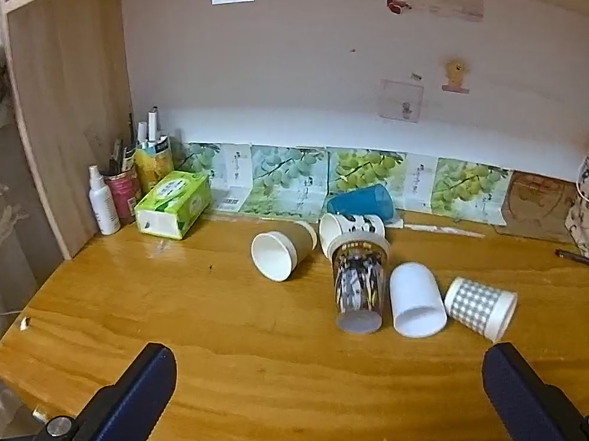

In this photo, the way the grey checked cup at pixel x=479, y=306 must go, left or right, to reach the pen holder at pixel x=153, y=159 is left.
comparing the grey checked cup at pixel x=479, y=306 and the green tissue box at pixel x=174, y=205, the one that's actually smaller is the grey checked cup.
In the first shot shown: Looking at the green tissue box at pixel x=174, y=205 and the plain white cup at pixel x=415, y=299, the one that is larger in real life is the green tissue box.
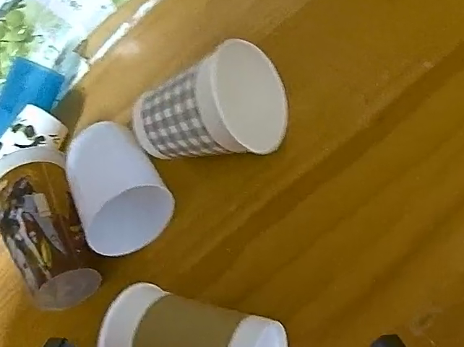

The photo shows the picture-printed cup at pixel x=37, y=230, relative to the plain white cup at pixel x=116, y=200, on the left.
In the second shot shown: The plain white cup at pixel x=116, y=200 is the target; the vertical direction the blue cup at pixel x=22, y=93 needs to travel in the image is down.
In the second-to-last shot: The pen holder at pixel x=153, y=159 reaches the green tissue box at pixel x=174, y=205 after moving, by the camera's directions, 2.9 inches to the right, 3.6 inches down and 2.3 inches back.
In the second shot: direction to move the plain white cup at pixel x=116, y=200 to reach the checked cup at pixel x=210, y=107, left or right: right
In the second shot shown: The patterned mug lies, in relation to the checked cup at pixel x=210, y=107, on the left side of it in the image.
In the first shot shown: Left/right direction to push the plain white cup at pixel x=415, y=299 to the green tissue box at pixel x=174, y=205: left.
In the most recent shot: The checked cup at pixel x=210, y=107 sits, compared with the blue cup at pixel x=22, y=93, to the right in the photo.
